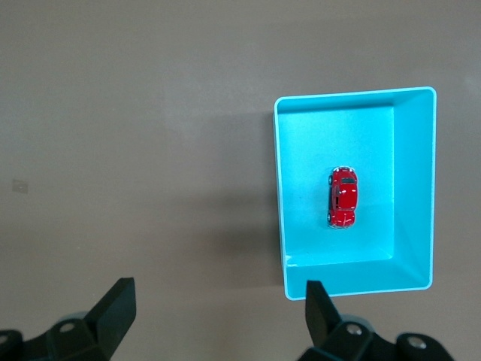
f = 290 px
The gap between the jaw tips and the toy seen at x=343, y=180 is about thirty-nine centimetres.
